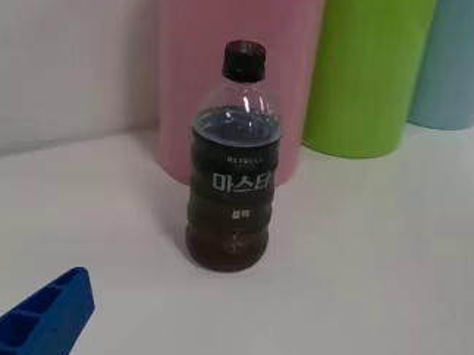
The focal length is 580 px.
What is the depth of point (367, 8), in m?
0.584
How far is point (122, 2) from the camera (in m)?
0.586
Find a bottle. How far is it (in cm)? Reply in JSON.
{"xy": [234, 159], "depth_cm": 41.8}
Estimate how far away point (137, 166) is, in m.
0.594
